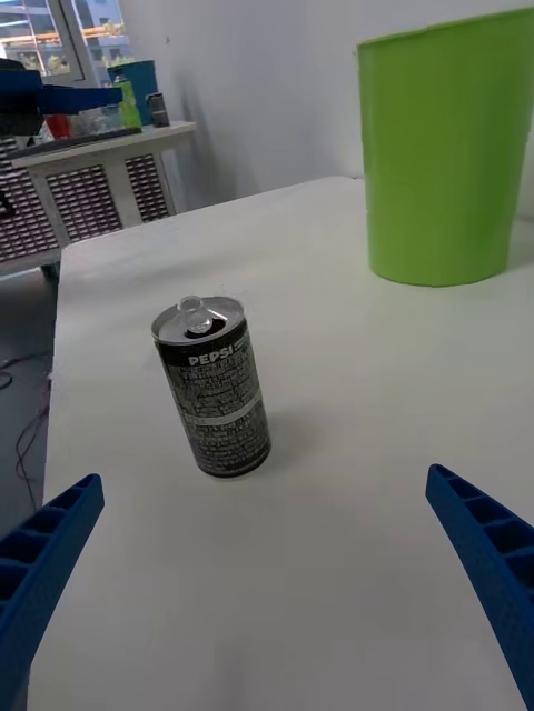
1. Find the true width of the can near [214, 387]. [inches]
Approximately 1.9 in
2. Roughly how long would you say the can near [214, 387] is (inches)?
Approximately 4.4 in
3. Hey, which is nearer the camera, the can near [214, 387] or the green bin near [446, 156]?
The can
